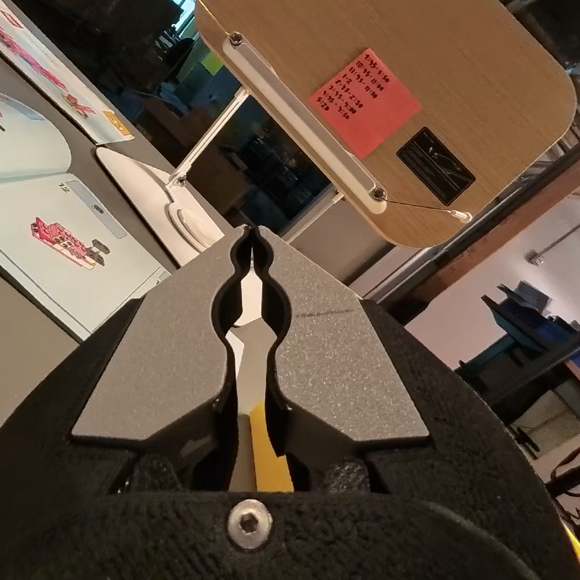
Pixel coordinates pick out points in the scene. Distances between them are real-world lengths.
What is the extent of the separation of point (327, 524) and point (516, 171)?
40.6 centimetres

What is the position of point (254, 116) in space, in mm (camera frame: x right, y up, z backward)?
(-444, 2084, -4284)

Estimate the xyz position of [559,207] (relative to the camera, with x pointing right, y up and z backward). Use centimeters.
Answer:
(302.5, 98.8, -458.6)

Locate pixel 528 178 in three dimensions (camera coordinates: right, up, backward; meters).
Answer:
(2.475, 1.221, -4.175)

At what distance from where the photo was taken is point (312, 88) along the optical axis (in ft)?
1.141

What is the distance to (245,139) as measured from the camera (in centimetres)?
421.9

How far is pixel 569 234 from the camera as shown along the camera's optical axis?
4.729 meters

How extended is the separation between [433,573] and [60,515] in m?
0.050

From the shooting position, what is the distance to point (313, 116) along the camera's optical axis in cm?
34.0

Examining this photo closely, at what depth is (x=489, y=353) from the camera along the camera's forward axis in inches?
95.49

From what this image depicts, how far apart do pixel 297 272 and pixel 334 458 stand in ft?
0.169

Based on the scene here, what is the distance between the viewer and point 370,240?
4.175m

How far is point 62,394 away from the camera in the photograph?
7.0cm

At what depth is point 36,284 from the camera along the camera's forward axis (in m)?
0.175

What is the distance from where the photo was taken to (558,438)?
8.642ft
